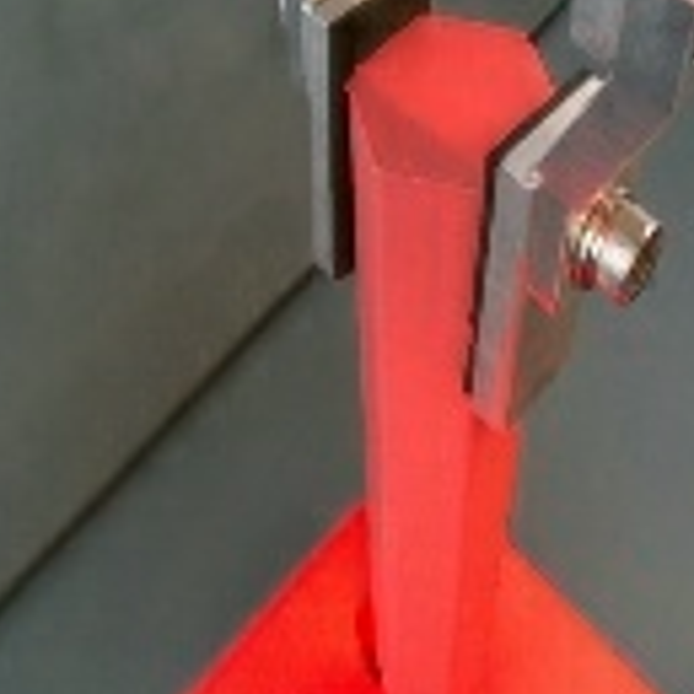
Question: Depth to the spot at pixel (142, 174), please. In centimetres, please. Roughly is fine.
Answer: around 39 centimetres

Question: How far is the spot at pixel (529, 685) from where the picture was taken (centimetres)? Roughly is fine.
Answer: around 27 centimetres

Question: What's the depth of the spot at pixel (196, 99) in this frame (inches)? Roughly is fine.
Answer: around 16 inches

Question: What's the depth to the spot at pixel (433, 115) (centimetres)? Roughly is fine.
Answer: around 13 centimetres

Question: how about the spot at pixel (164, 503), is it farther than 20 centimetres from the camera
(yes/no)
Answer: yes

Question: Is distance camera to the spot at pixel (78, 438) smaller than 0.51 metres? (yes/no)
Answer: yes

